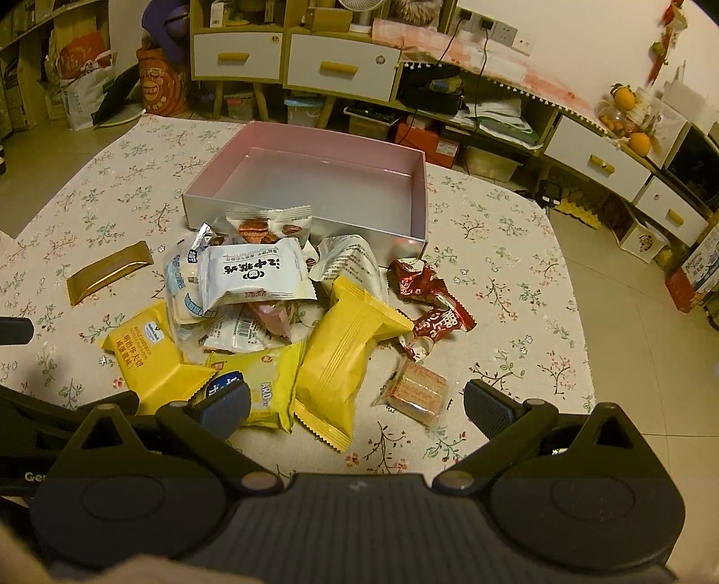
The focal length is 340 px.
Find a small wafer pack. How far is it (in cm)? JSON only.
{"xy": [416, 390], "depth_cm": 24.6}
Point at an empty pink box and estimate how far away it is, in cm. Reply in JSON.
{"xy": [419, 188], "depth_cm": 39.6}
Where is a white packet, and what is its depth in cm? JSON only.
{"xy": [251, 274], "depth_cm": 22.9}
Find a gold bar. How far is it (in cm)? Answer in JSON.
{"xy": [108, 269], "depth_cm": 27.8}
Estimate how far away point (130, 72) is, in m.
0.970
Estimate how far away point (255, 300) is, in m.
0.232
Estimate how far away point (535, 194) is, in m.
1.012
